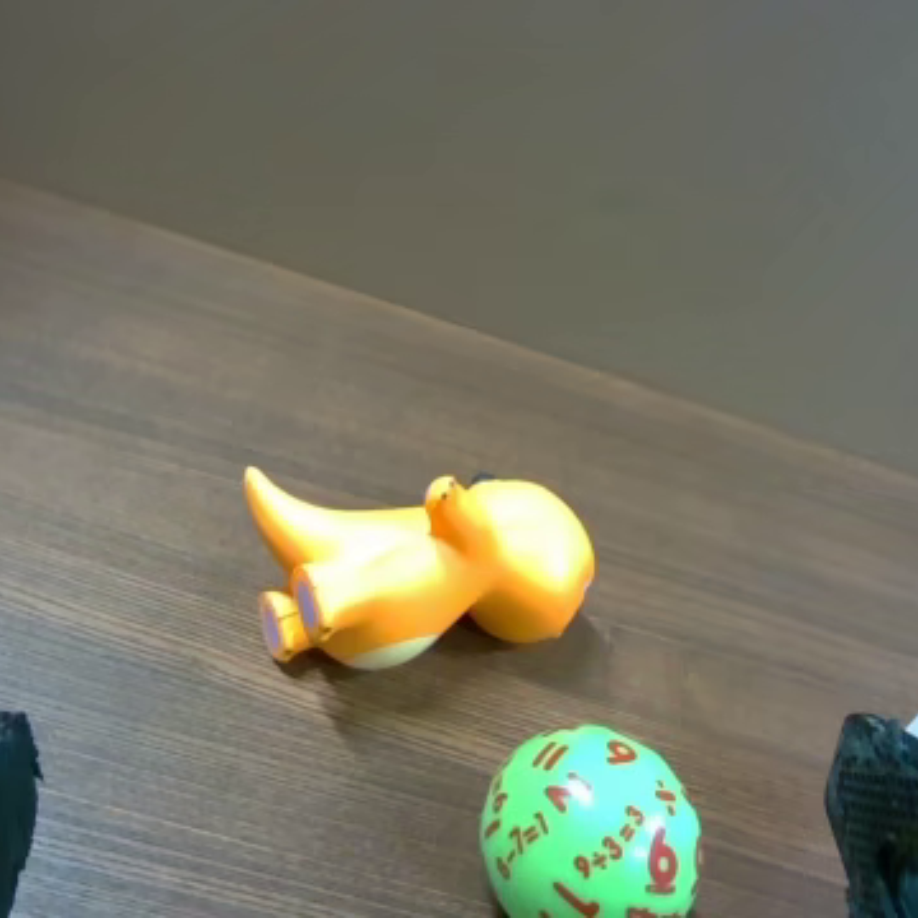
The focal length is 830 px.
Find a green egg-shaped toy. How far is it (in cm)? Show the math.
Position in the image: (592, 832)
Opposite edges: (483, 821), (697, 821)
Size in pixels = 697 - 483 = 214 px
Actual size ~ 6.2 cm
Depth = focal length * actual size / size in pixels = 830 * 6.2 / 214 = 24.0 cm
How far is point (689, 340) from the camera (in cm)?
61.3
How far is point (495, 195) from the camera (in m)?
0.579
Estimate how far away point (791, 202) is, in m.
0.551
